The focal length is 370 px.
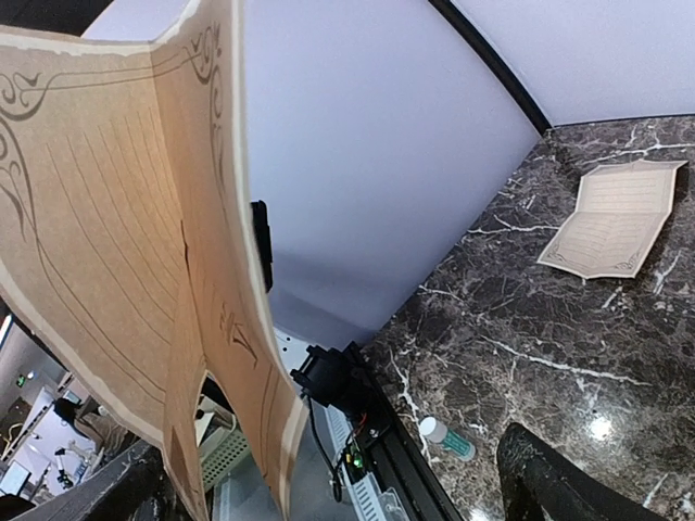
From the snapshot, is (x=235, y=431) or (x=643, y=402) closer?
(x=643, y=402)

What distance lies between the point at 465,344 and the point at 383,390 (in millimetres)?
172

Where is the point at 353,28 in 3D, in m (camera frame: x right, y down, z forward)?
(0.034, -0.500, 0.694)

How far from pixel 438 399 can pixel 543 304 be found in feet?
0.676

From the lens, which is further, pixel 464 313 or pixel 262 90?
pixel 262 90

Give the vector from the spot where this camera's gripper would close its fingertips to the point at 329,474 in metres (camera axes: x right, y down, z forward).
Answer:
(-0.014, 0.305, 0.460)

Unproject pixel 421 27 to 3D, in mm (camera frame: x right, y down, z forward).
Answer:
(193, -535, 723)

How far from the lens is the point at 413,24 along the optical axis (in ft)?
2.353

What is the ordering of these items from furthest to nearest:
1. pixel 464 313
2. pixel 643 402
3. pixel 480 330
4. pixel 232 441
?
1. pixel 232 441
2. pixel 464 313
3. pixel 480 330
4. pixel 643 402

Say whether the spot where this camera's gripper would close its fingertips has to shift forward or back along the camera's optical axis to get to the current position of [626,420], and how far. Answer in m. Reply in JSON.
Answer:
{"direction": "forward", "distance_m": 0.175}

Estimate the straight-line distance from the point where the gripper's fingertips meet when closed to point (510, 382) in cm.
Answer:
41.5

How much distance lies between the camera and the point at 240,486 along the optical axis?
0.721m

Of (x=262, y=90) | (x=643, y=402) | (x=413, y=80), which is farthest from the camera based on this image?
(x=413, y=80)

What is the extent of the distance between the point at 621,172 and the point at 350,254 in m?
0.545

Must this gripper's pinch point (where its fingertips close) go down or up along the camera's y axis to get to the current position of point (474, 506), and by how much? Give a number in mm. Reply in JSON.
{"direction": "down", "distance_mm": 223}

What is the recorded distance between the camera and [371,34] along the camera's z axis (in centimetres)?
70.4

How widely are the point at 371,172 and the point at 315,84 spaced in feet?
0.717

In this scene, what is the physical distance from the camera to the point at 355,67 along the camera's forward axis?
71.2cm

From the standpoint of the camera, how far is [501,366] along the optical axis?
18.13 inches

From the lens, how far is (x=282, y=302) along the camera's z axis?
77.2cm

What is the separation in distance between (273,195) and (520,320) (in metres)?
0.506

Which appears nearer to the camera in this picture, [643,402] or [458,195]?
[643,402]

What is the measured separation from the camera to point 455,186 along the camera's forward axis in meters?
0.803

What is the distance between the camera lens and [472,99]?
2.552 feet

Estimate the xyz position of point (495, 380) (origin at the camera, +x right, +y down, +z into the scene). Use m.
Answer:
(0.211, 0.159, 0.451)

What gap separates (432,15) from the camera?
0.722 meters

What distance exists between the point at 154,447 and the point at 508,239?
0.672 meters
